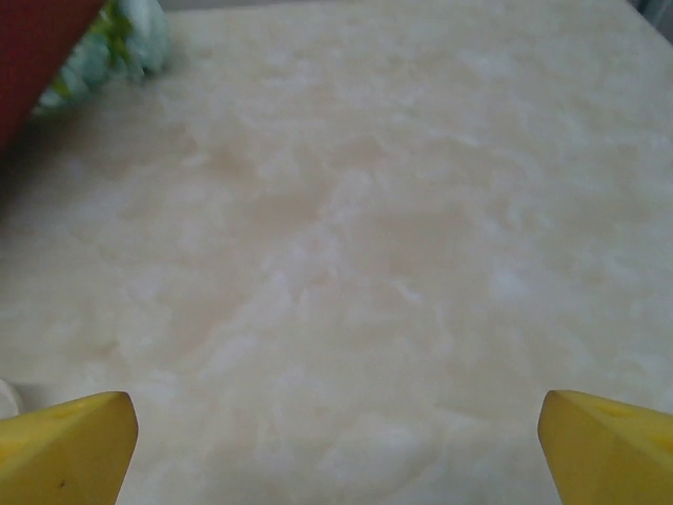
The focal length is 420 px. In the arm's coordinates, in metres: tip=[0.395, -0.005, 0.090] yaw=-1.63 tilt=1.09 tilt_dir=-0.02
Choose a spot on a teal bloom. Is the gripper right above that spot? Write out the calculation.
Teal bloom: at (126, 37)
Where the gripper would land: (351, 475)
Gap right in the picture: about -0.157 m
Gap up in the picture: about 0.284 m
Picture right, in the arm's axes = (cos(yaw), sin(yaw)) = (cos(-1.63), sin(-1.63)) = (-0.059, -0.998)
Picture up, in the arm's axes = (-sin(yaw), cos(yaw)) = (0.998, -0.059)
Move = gap right * picture right + gap up * picture up = -0.157 * (-0.059, -0.998) + 0.284 * (0.998, -0.059) = (0.293, 0.140) m
Goal = tip + move = (0.395, -0.005) + (0.293, 0.140) = (0.688, 0.135) m
Distance to move = sqrt(0.293^2 + 0.140^2) = 0.325 m
Lined up (within 0.02 m)? 0.325 >= 0.02, so no
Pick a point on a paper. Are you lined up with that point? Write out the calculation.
Paper: at (37, 43)
Where the gripper would land: (351, 475)
Gap right in the picture: about -0.163 m
Gap up in the picture: about 0.200 m
Picture right, in the arm's axes = (cos(yaw), sin(yaw)) = (cos(-1.63), sin(-1.63)) = (-0.059, -0.998)
Picture up, in the arm's axes = (-sin(yaw), cos(yaw)) = (0.998, -0.059)
Move = gap right * picture right + gap up * picture up = -0.163 * (-0.059, -0.998) + 0.200 * (0.998, -0.059) = (0.209, 0.151) m
Goal = tip + move = (0.395, -0.005) + (0.209, 0.151) = (0.604, 0.146) m
Distance to move = sqrt(0.209^2 + 0.151^2) = 0.258 m
Lined up (within 0.02 m)? 0.258 >= 0.02, so no
